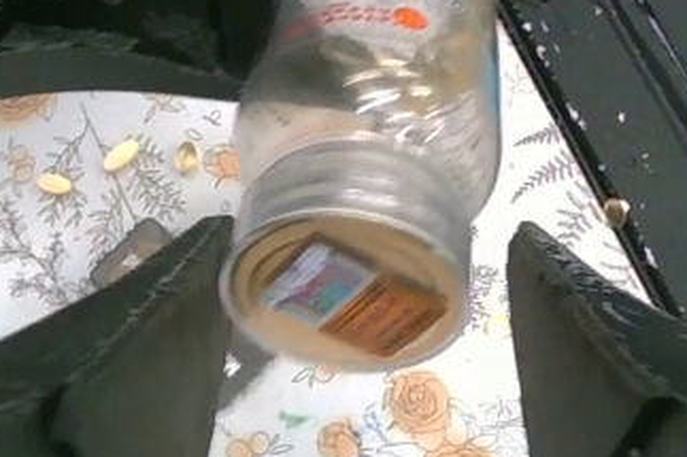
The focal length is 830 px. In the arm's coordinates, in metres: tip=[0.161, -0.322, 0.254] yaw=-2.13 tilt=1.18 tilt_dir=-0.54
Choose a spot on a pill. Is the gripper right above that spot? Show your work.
Pill: at (124, 149)
Where the gripper would land: (368, 242)
Offset right in the picture ≈ -0.134 m
Offset up in the picture ≈ 0.087 m
Picture right, in the arm's axes = (cos(yaw), sin(yaw)) = (cos(-2.13), sin(-2.13)) = (-0.531, -0.848)
Picture up, in the arm's axes = (-sin(yaw), cos(yaw)) = (0.848, -0.531)
Move = offset right × picture right + offset up × picture up = -0.134 × (-0.531, -0.848) + 0.087 × (0.848, -0.531) = (0.145, 0.067) m
New position = tip + move = (0.161, -0.322) + (0.145, 0.067) = (0.306, -0.255) m
Length of the move = √(0.145² + 0.067²) = 0.160 m
Lined up (within 0.02 m)? 0.160 ≥ 0.02, so no
